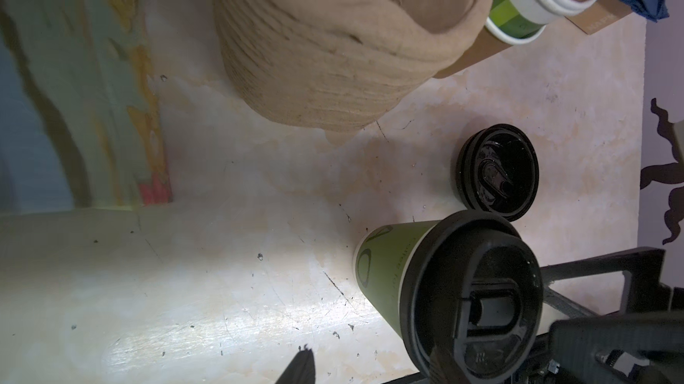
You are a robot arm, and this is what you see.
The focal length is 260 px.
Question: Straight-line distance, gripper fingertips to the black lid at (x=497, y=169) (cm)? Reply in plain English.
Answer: Around 24.5 centimetres, I'd say.

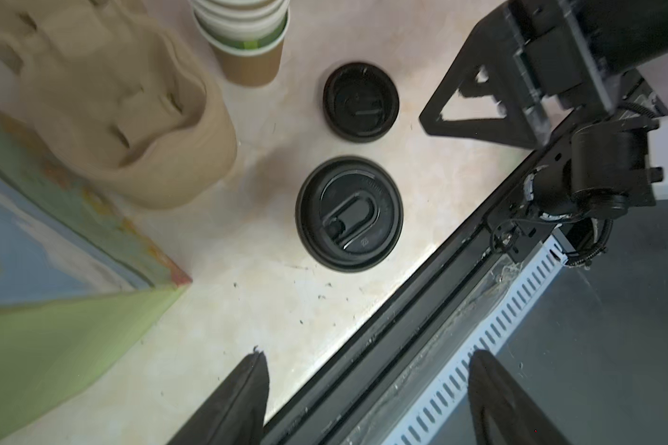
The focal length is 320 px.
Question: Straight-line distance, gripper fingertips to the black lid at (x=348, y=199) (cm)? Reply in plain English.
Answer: Around 16.0 centimetres, I'd say.

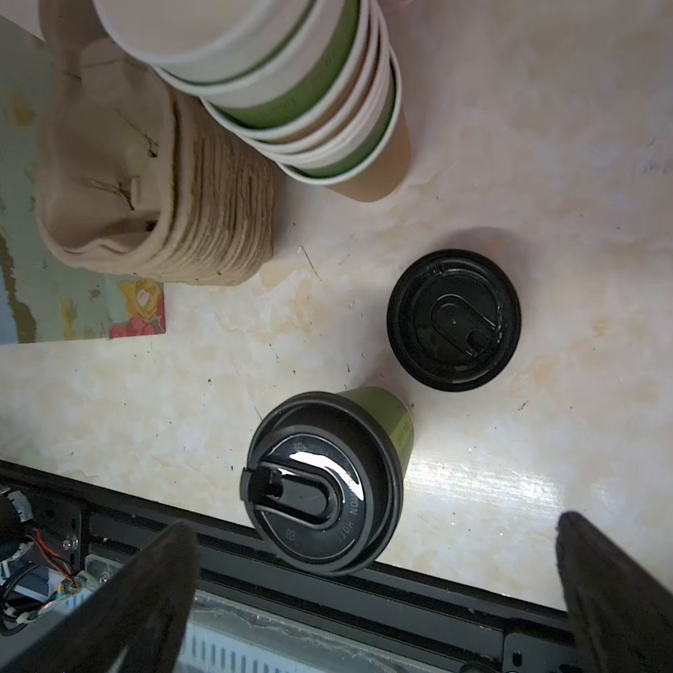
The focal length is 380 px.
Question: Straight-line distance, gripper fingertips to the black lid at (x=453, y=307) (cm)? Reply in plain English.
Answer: Around 19.7 centimetres, I'd say.

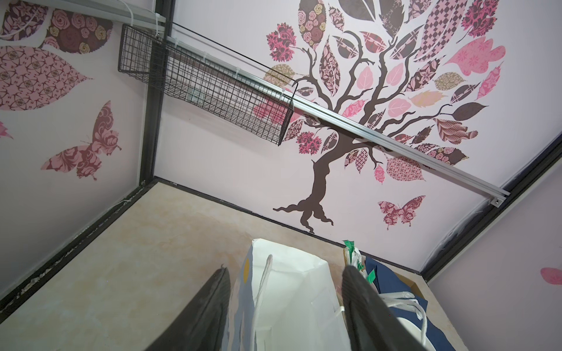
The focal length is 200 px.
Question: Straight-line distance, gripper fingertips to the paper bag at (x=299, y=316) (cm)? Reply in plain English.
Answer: Around 26.9 centimetres, I'd say.

